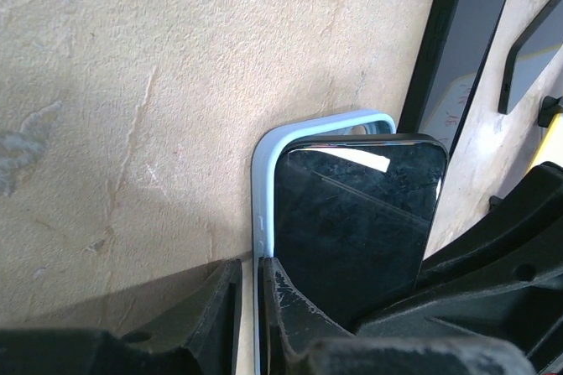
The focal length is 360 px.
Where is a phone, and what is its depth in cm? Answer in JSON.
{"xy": [357, 182], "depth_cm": 14.8}
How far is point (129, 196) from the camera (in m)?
0.107
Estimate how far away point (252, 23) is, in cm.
11.6
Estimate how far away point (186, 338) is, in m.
0.069
